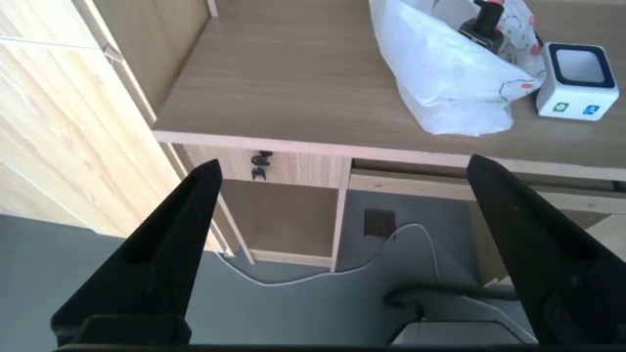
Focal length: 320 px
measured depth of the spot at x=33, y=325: 1031 mm
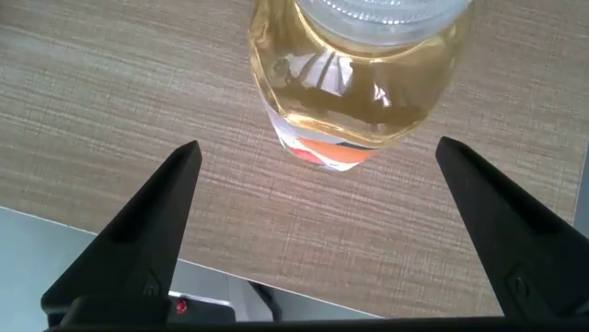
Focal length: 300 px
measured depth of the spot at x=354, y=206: 212 mm
